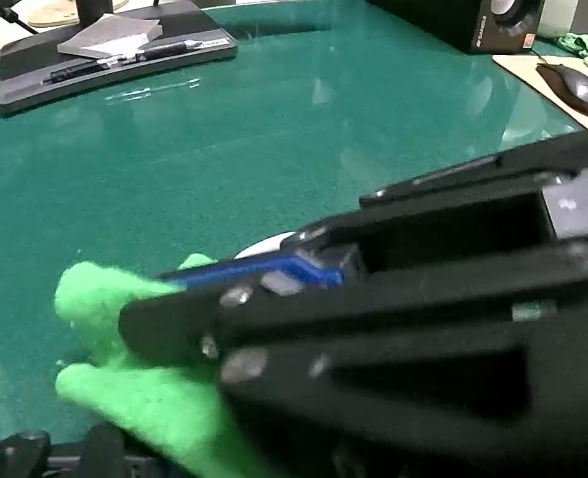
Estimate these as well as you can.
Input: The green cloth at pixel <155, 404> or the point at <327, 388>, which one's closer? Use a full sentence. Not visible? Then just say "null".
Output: Between the point at <327, 388> and the green cloth at pixel <155, 404>, the one more in the foreground is the point at <327, 388>.
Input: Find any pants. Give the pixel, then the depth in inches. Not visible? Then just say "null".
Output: null
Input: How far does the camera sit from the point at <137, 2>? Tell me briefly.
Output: The point at <137, 2> sits 26.4 inches from the camera.
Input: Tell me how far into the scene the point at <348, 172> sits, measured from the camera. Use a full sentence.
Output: The point at <348, 172> lies at roughly 11.1 inches from the camera.
